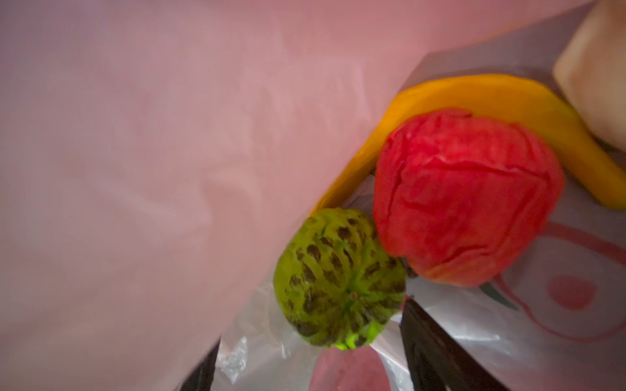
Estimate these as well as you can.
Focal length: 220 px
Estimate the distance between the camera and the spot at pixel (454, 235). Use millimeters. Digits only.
80
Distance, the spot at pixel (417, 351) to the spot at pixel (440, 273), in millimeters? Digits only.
29
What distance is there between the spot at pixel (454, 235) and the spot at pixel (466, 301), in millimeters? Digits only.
65
